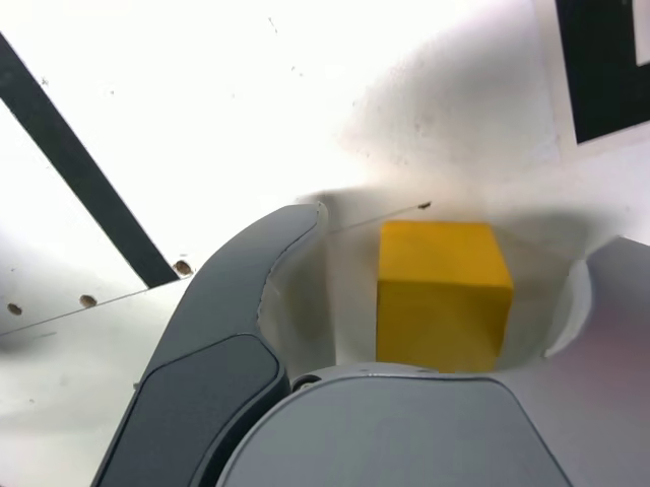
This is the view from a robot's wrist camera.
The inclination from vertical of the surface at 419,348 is 80 deg.
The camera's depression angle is 58 deg.
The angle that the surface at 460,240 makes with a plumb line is 3 deg.
